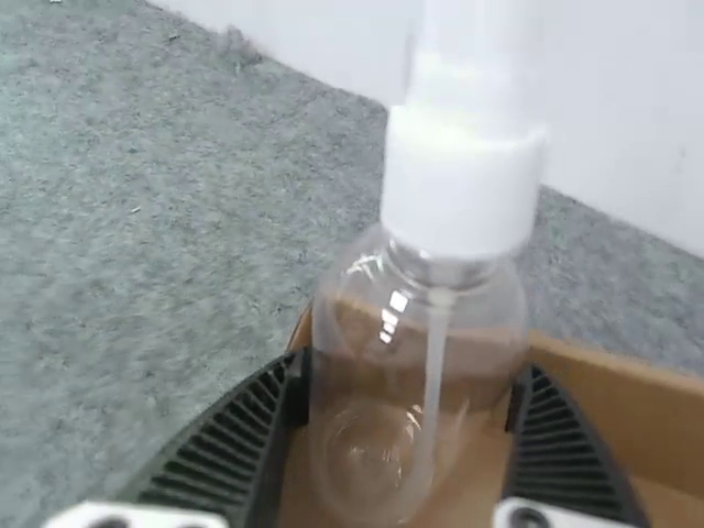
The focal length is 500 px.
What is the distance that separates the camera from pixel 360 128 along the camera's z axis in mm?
303

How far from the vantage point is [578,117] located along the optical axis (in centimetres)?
28.4

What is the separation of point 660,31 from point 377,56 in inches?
6.27

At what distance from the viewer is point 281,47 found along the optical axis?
35.4 cm

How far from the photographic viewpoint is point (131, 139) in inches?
10.85

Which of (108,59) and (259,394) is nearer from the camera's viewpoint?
(259,394)

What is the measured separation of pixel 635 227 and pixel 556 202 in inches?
1.76

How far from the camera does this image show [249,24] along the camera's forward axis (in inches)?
14.04

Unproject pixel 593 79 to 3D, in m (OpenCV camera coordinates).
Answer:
(0.131, -0.097, 0.267)

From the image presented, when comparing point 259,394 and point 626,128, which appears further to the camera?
point 626,128

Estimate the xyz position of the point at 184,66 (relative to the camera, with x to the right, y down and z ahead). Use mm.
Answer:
(-104, -124, 320)

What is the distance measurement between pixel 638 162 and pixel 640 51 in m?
0.06

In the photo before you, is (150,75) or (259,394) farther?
(150,75)

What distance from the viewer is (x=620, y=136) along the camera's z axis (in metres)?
0.28

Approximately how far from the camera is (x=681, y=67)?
0.778ft

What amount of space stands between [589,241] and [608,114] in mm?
70

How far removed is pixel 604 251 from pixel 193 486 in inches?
9.88

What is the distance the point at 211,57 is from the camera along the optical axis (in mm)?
328

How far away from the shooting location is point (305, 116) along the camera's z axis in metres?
0.30

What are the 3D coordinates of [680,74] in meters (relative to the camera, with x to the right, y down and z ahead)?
(0.160, -0.090, 0.240)

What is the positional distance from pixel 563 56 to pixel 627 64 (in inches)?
1.27
